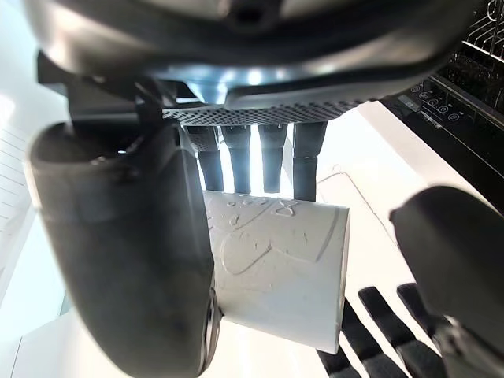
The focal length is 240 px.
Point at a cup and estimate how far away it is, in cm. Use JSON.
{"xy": [276, 268], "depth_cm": 9.4}
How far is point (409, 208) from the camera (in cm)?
6.1
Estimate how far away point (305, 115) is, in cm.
7.4
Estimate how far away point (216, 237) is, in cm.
10.7
